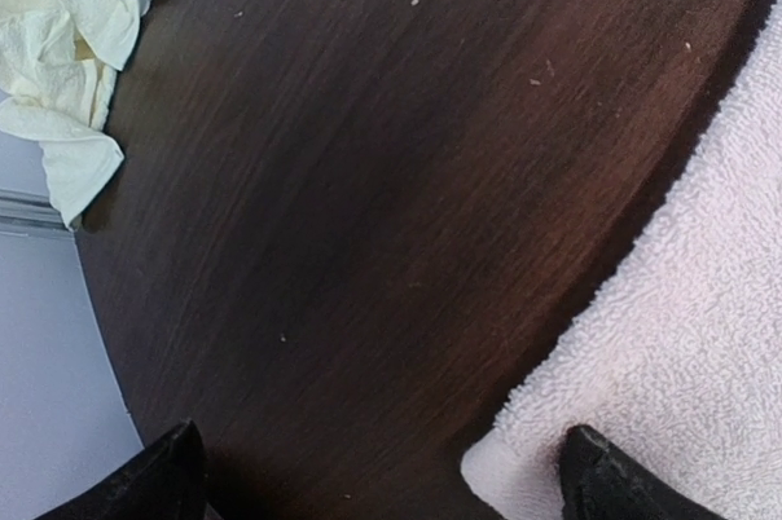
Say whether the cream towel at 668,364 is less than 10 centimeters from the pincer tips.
Yes

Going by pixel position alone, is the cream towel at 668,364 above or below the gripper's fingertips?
Above

